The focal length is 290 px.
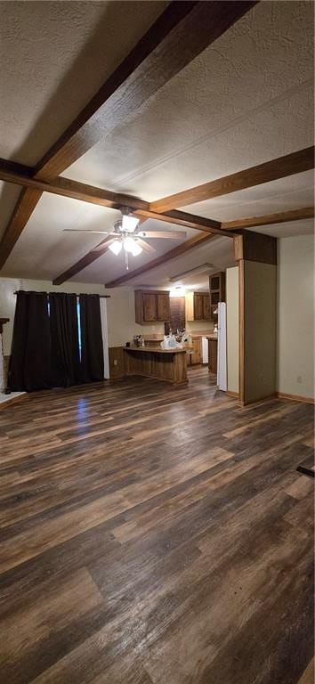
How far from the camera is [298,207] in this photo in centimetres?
342

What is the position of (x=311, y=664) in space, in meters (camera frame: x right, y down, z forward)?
(0.64, 1.34, 1.22)

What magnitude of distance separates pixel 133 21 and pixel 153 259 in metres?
4.46

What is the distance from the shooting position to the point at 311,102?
1702 millimetres

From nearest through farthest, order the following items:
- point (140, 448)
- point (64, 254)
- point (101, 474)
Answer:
point (101, 474)
point (140, 448)
point (64, 254)

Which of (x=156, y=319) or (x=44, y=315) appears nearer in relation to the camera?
(x=44, y=315)

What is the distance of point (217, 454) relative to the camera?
2996mm

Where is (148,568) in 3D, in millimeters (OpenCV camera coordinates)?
(-54, 1312, 1694)

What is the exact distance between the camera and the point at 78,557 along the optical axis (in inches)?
70.5

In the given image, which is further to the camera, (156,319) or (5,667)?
(156,319)

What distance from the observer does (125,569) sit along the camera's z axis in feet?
5.56

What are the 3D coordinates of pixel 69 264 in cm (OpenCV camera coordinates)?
(-159, -142, 532)

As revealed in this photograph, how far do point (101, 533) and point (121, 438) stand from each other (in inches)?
60.2

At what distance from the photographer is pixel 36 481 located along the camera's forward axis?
263 centimetres

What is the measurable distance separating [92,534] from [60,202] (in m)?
3.14

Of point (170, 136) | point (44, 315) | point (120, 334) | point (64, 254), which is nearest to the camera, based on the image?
point (170, 136)

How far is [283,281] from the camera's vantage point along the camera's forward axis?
15.9 ft

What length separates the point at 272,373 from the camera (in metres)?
4.94

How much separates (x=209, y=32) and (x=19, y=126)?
1370 millimetres

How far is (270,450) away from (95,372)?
459 centimetres

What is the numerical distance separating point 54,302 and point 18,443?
345cm

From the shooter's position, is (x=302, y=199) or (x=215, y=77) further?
(x=302, y=199)

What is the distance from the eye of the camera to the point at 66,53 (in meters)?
1.41
